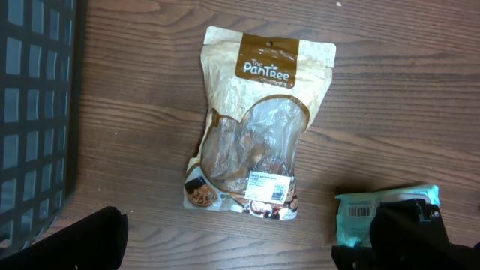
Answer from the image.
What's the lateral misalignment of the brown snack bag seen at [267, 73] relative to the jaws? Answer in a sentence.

Relative to the jaws, the side-to-side position of the brown snack bag seen at [267, 73] is 2.8 centimetres right.

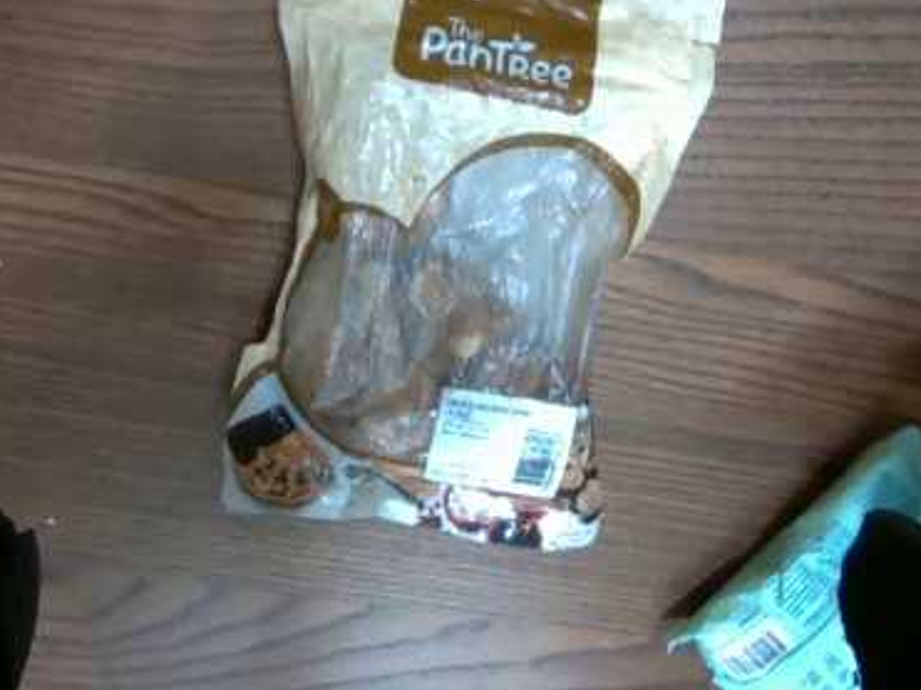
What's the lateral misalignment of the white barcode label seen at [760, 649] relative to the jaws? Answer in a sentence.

Relative to the jaws, the side-to-side position of the white barcode label seen at [760, 649] is 13.8 centimetres right.

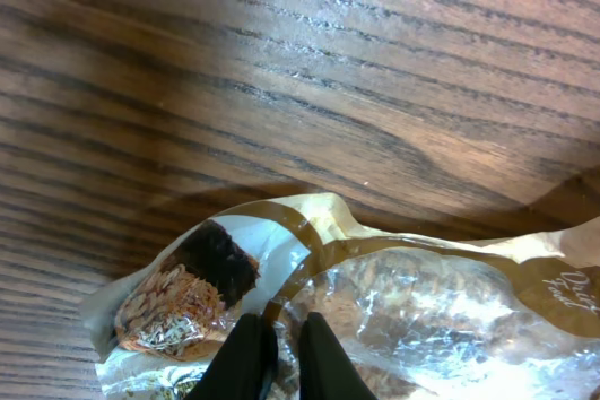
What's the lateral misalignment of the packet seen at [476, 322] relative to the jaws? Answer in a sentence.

Relative to the jaws, the side-to-side position of the packet seen at [476, 322] is 5.7 centimetres right.

